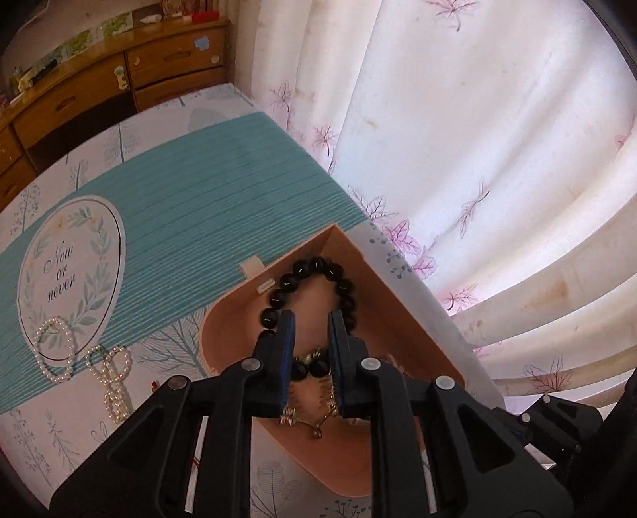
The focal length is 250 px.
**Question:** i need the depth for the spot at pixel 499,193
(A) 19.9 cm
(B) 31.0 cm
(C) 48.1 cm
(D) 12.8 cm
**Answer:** (A)

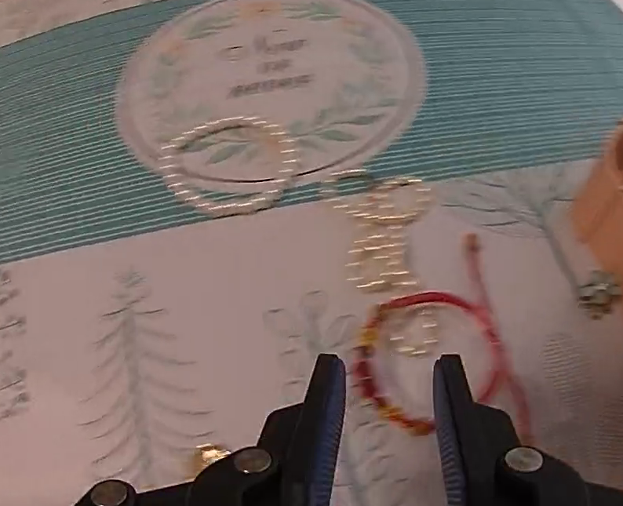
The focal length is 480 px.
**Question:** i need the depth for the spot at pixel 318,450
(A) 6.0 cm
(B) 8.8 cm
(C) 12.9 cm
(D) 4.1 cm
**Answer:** (B)

